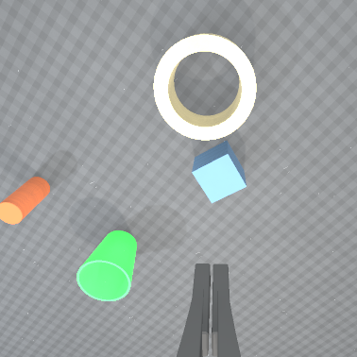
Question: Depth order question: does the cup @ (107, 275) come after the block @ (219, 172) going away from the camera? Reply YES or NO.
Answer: YES

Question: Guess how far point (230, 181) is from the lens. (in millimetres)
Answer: The camera is separated from point (230, 181) by 372 millimetres.

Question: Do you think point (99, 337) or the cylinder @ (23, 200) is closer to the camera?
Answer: The nearer to the camera, of point (99, 337) and the cylinder @ (23, 200), is the cylinder @ (23, 200).

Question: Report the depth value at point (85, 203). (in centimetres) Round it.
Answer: From the lens, point (85, 203) is about 46 centimetres away.

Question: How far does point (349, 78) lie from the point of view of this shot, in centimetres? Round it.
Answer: The depth of point (349, 78) is 35 centimetres.

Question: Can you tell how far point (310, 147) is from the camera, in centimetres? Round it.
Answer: Relative to the camera, point (310, 147) sits at a depth of 39 centimetres.

